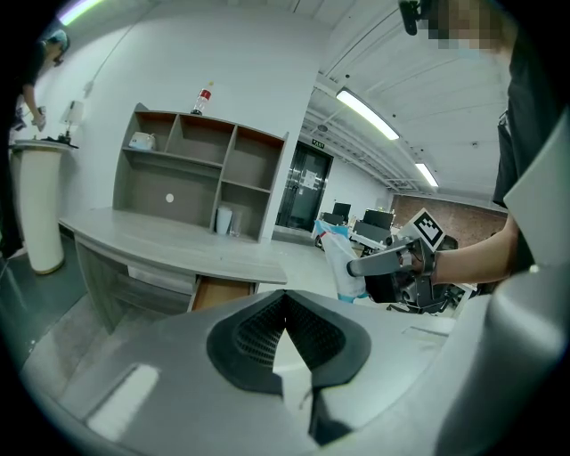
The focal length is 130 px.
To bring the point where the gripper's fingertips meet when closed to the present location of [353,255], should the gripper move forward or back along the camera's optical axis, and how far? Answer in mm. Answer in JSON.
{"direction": "forward", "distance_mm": 99}

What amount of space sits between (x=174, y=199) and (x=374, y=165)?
4.73 m

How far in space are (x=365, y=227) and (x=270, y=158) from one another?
2301 millimetres

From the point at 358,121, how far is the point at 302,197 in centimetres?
236.5

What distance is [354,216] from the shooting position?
9.301 feet

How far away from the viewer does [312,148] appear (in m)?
3.50

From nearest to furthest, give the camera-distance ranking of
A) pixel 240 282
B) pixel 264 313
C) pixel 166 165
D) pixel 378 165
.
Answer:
pixel 264 313, pixel 240 282, pixel 166 165, pixel 378 165

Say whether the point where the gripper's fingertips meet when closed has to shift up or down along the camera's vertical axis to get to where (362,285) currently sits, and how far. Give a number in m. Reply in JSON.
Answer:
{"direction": "down", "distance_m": 0.043}

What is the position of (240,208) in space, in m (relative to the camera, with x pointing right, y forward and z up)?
(-0.262, 0.762, 0.096)

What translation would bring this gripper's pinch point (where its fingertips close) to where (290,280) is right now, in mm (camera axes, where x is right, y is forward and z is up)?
(71, 1619, -698)

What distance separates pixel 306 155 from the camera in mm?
3569

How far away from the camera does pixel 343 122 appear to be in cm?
228.3

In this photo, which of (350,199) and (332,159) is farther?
(350,199)

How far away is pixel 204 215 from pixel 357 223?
2.65 m

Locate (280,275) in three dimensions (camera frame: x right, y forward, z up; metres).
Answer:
(-0.017, 0.453, -0.177)

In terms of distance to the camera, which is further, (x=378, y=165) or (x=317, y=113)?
(x=378, y=165)

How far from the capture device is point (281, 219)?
12.592ft

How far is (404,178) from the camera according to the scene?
11.099 feet

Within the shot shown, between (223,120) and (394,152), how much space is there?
385.9 cm

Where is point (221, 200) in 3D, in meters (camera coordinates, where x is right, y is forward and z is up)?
(-0.361, 0.717, 0.139)

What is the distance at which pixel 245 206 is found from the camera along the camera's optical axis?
0.77 metres

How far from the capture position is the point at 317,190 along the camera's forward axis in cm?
392.2

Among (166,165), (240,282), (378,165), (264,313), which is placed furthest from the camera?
(378,165)

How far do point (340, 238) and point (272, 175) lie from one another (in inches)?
25.12

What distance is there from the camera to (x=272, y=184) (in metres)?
0.66

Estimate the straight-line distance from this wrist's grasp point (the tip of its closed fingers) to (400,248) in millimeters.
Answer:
174
